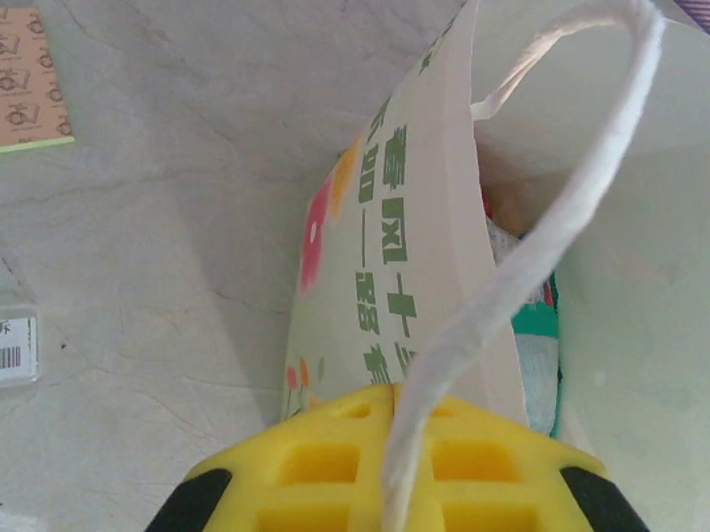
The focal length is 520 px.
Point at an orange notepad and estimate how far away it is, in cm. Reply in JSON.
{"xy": [17, 97], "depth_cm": 28.5}
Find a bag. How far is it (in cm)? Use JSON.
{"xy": [690, 305], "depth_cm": 24.4}
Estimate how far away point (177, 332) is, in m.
0.316
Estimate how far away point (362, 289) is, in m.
0.178
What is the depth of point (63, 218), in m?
0.296
